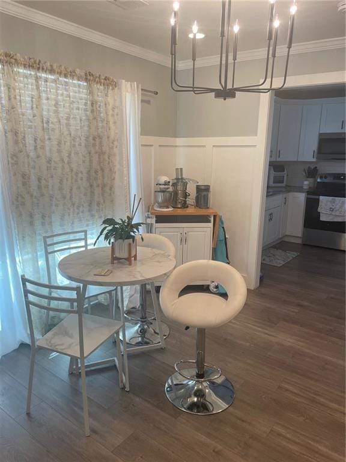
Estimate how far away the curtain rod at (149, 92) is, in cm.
367.3
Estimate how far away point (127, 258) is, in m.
2.41
